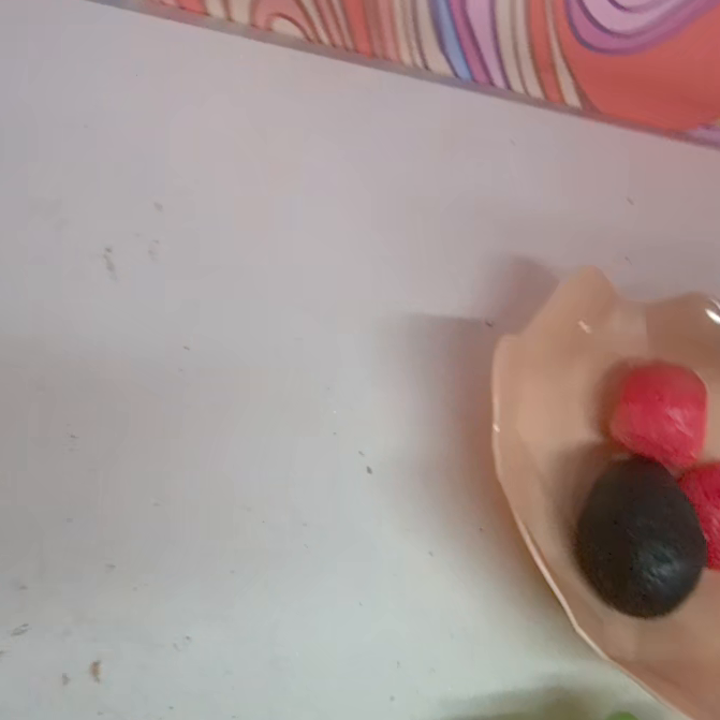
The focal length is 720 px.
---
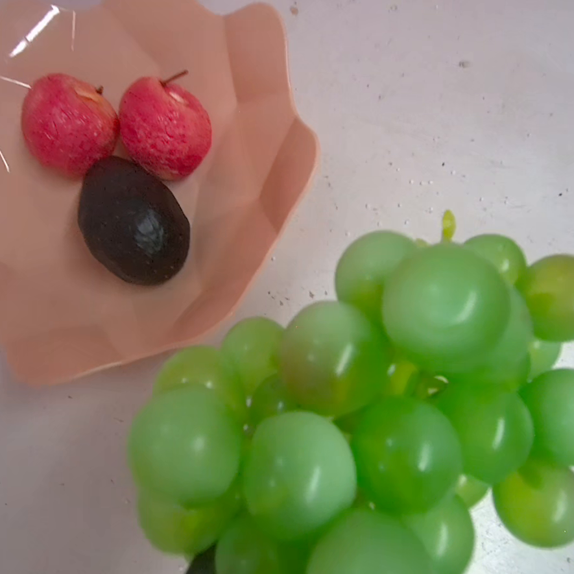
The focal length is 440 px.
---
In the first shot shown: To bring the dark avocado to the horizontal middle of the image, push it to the left.
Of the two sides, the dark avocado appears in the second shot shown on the left.
